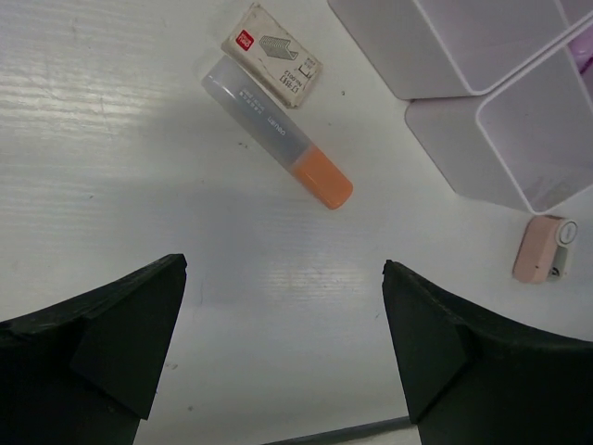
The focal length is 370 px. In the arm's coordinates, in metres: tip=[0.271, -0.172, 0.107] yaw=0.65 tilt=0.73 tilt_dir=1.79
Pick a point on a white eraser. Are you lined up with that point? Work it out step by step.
White eraser: pixel (269, 53)
Where the gripper would land if it went straight down: (234, 217)
Gap right in the image ~ 0.019 m
Gap up in the image ~ 0.099 m
Image right, in the arm's axes = (cos(yaw), sin(yaw)) = (cos(0.65), sin(0.65)) = (0.796, 0.605)
Image up, in the arm's axes = (-sin(yaw), cos(yaw)) = (-0.605, 0.796)
Move = gap right * image right + gap up * image up = 0.019 * (0.796, 0.605) + 0.099 * (-0.605, 0.796) = (-0.045, 0.090) m
Target = tip + move = (0.271, -0.172) + (-0.045, 0.090) = (0.226, -0.082) m
Distance to move = sqrt((-0.045)**2 + 0.090**2) = 0.101 m
Lined up (within 0.02 m)? 0.101 >= 0.02, so no
